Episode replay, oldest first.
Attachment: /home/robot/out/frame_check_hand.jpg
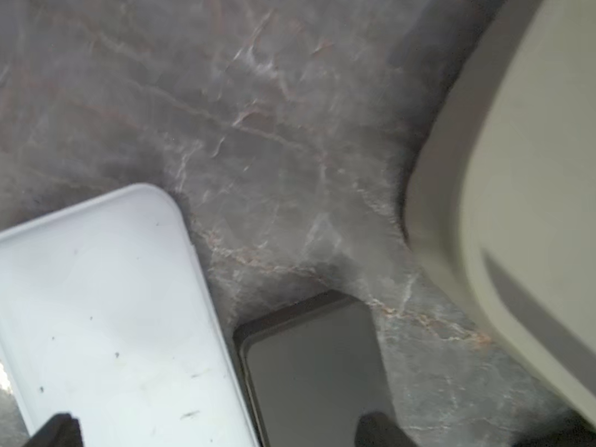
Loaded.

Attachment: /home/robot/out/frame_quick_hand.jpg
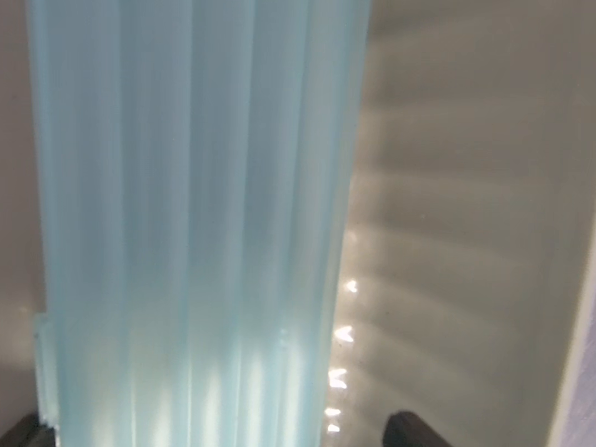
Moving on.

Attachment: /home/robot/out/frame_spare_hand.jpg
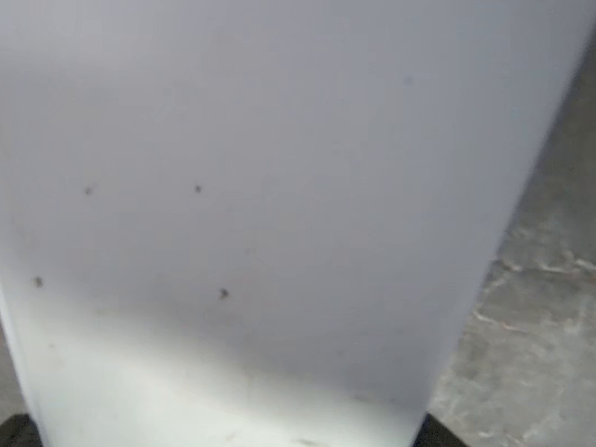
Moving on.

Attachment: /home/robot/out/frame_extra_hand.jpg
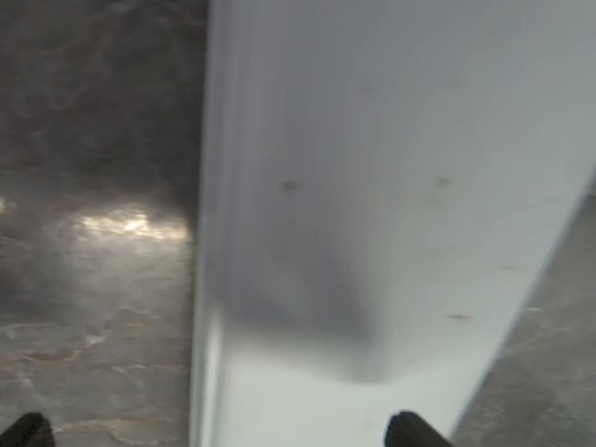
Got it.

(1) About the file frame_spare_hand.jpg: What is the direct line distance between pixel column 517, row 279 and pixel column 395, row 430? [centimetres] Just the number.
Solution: 5.0
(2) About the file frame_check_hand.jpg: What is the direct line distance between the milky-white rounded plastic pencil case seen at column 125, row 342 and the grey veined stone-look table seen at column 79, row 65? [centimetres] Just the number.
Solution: 12.5
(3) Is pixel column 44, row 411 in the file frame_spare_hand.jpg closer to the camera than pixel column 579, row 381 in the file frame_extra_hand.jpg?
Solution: yes
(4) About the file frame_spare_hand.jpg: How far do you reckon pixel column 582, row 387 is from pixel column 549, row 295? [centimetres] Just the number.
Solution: 3.9
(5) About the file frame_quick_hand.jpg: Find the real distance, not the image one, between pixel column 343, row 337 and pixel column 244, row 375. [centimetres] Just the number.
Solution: 4.5
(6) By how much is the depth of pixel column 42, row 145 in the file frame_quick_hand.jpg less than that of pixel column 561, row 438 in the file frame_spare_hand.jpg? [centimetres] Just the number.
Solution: 7.3
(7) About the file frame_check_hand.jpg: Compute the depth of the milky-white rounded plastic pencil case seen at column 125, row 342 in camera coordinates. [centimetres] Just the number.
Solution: 15.2
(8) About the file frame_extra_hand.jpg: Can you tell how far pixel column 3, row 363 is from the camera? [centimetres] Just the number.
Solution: 10.1
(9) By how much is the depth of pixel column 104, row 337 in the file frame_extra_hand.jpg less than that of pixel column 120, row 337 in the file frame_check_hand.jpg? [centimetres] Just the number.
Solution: 4.1
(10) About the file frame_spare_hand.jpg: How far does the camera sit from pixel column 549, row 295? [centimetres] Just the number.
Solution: 11.6
